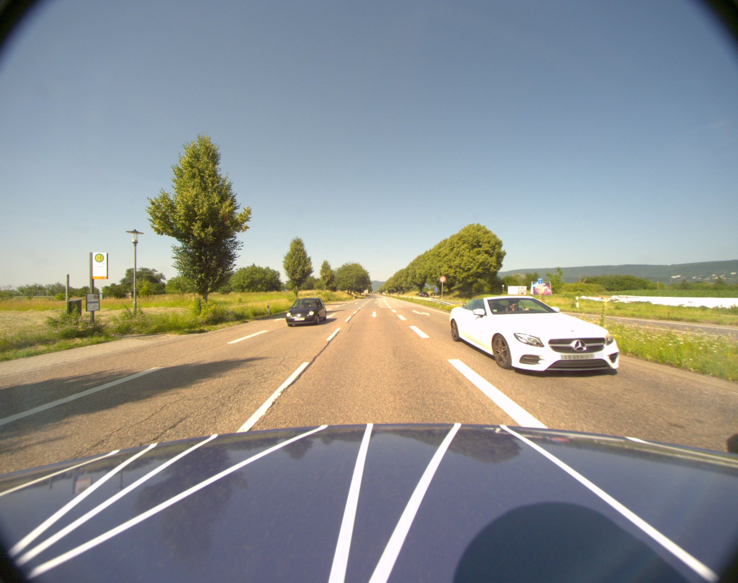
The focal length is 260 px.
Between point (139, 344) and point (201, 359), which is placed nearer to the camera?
point (201, 359)

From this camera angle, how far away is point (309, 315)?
509 inches

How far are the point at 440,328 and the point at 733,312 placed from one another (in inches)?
815

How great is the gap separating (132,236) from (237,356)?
10.1 m

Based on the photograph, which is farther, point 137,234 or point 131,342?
point 137,234

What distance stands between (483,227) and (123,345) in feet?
201

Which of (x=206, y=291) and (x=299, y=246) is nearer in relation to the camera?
(x=206, y=291)

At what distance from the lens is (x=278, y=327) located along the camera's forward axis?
14.1m

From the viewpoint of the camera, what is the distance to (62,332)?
8956 mm

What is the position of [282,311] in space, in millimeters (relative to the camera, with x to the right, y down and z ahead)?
(-9488, 1880, 27851)

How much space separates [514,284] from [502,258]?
15202mm

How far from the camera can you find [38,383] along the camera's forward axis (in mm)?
5552

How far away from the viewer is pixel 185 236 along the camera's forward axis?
49.4 feet

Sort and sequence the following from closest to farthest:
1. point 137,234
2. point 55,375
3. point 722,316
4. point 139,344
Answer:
point 55,375, point 139,344, point 137,234, point 722,316

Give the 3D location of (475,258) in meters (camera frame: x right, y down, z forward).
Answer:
(22.21, -7.55, 54.74)

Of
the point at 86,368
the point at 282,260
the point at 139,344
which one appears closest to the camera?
the point at 86,368

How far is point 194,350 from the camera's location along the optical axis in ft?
27.7

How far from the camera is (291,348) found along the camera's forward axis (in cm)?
827

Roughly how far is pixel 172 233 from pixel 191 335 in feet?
20.9

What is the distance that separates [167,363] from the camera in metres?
6.86

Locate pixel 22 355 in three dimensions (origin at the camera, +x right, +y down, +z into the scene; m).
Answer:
(-10.23, 1.78, 7.62)

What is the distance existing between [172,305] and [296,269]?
1500 cm

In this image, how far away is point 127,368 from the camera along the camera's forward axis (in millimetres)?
6551
